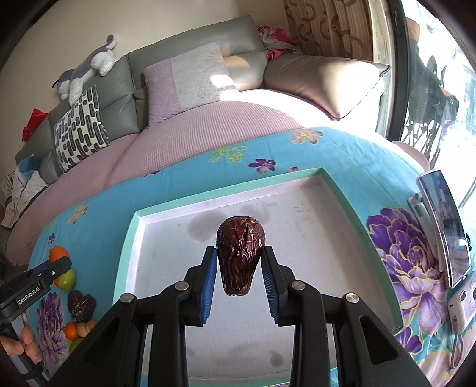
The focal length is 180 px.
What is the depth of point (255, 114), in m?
0.477
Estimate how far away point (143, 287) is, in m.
0.200
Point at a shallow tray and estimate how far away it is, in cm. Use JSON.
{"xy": [131, 247], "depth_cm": 22.6}
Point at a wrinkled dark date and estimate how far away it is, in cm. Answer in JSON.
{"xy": [240, 256], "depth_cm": 11.0}
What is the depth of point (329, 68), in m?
0.408
